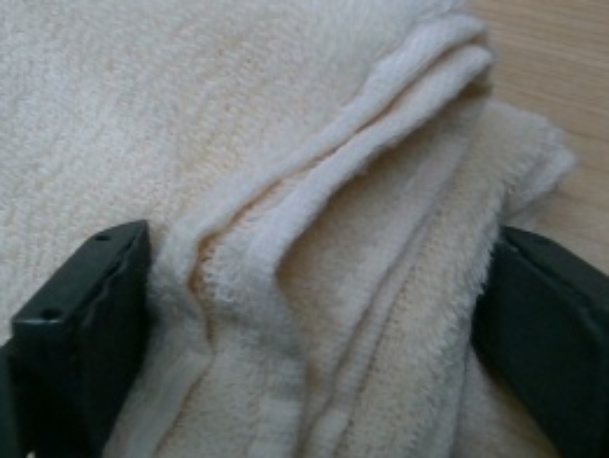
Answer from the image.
Along the camera's viewing axis, point x=367, y=101 is 74 millimeters out.
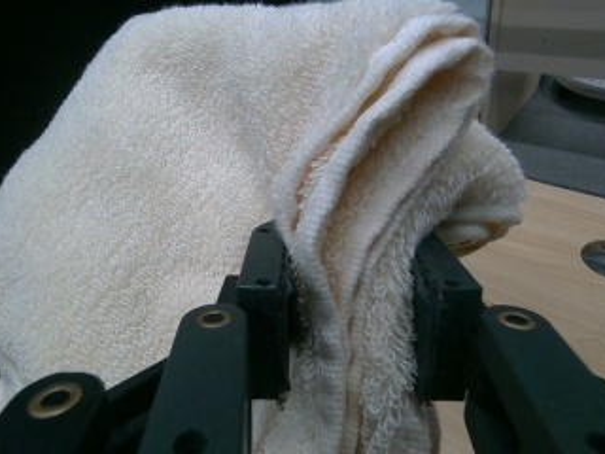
Along the camera's viewing axis, point x=498, y=38 is 1258 millimeters out.
